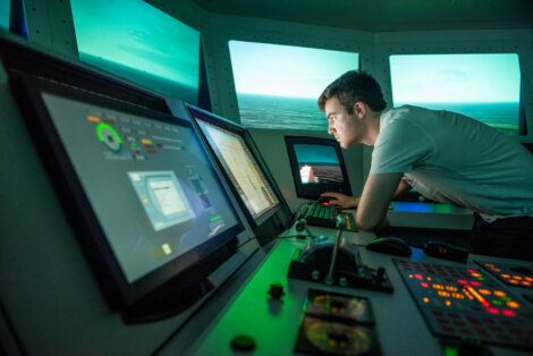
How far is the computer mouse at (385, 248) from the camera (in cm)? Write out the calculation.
Edges: (365, 245), (411, 253)
Actual span: about 13.7 cm
Span in the image = sqrt((411 - 365)^2 + (253 - 245)^2) = 47 px
Focal length: about 320 px
Distance from the camera = focal length * actual span / span in the image = 320 * 13.7 / 47 = 93.3 cm
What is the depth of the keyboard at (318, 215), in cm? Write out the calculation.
Edges: (299, 212), (336, 218)
Actual span: about 16.6 cm
Span in the image = sqrt((336 - 299)^2 + (218 - 212)^2) = 37 px
Distance from the camera = focal length * actual span / span in the image = 320 * 16.6 / 37 = 143.6 cm
